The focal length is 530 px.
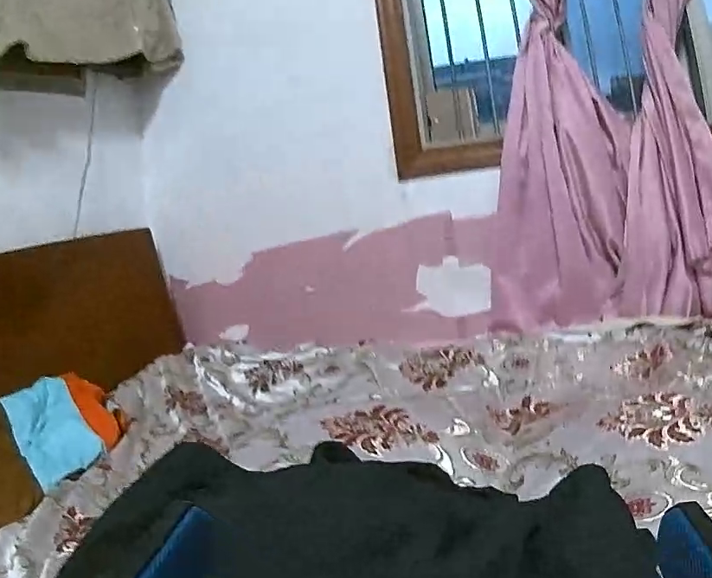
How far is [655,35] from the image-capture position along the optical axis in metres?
1.15

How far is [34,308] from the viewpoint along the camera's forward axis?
4.024 feet

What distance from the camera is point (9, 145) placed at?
1269mm

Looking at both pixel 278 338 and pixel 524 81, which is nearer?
pixel 524 81

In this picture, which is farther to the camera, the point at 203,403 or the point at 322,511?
the point at 203,403

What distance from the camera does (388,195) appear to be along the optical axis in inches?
59.25

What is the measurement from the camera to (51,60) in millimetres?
1259

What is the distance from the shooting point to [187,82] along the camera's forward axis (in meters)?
1.68

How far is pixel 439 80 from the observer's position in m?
1.45

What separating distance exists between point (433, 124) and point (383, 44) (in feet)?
0.92

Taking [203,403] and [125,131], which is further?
[125,131]

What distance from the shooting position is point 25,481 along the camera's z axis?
87.5 cm

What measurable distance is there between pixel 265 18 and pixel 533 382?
136.4 cm

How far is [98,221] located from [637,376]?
5.140ft

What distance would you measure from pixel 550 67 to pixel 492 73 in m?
0.18

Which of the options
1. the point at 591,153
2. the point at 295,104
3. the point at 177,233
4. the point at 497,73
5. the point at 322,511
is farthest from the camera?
the point at 177,233

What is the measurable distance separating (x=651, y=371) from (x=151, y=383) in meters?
1.25

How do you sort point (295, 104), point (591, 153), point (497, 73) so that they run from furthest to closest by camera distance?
point (295, 104), point (497, 73), point (591, 153)

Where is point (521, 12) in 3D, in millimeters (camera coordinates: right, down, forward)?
(437, -803, 1326)

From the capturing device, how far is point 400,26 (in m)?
1.42

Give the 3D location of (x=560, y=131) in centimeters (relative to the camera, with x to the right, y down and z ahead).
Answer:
(50.2, -41.3, 124.5)

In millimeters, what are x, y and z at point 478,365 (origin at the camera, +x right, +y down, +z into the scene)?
(258, 160, 1094)

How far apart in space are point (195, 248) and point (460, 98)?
0.98m
